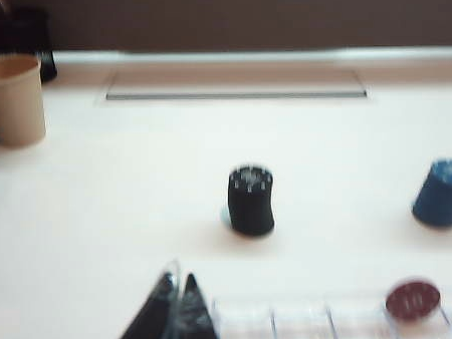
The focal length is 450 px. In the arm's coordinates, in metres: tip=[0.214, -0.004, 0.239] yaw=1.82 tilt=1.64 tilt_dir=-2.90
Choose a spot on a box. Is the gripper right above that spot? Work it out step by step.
Box: pixel (293, 323)
Spot straight below the gripper: below the image
Gap right in the image ≈ 0.048 m
Gap up in the image ≈ 0.162 m
Image right, in the arm's axes = (cos(yaw), sin(yaw)) = (cos(1.82), sin(1.82)) = (-0.247, 0.969)
Image up, in the arm's axes = (-sin(yaw), cos(yaw)) = (-0.969, -0.247)
Move = gap right * image right + gap up * image up = 0.048 * (-0.247, 0.969) + 0.162 * (-0.969, -0.247) = (-0.169, 0.006) m
Goal = tip + move = (0.214, -0.004) + (-0.169, 0.006) = (0.045, 0.002) m
Distance to move = sqrt((-0.169)^2 + 0.006^2) = 0.169 m
Lined up (within 0.02 m)? 0.169 >= 0.02, so no
